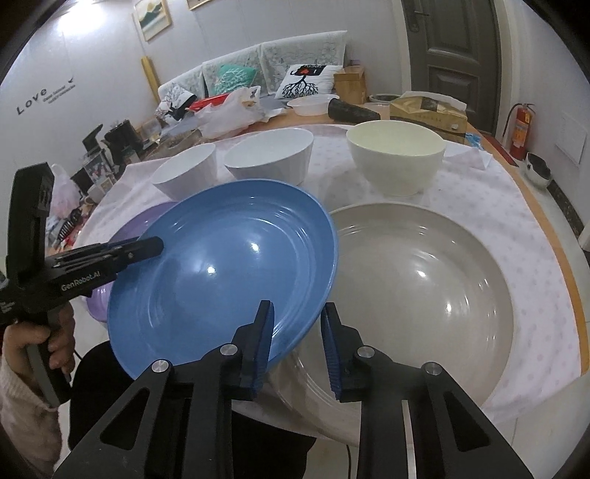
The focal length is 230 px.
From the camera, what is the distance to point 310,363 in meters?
0.140

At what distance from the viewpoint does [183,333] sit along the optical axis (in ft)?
0.485

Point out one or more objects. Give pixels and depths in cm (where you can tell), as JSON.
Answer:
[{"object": "cloth-covered counter", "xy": [516, 228]}, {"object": "grey plate", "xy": [423, 294], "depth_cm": 15.5}]

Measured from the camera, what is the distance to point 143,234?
19.0 centimetres

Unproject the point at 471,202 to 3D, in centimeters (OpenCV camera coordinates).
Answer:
(21.8, -5.9, 21.3)

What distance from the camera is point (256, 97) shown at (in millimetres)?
574

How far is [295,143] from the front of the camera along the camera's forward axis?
0.290 metres

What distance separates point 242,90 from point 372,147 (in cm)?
35.6

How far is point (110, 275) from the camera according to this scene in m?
0.128

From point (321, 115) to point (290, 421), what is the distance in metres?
0.601

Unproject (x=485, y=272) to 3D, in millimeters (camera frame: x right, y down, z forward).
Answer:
(155, 17, 136)

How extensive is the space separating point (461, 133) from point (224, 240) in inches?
16.77

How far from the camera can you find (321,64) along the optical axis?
3.841 ft

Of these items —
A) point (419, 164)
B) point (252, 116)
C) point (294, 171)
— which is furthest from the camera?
point (252, 116)

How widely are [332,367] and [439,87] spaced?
85.56 inches

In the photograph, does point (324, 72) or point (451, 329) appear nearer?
point (451, 329)

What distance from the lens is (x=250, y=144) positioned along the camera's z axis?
11.82 inches

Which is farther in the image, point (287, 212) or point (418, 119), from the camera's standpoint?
point (418, 119)
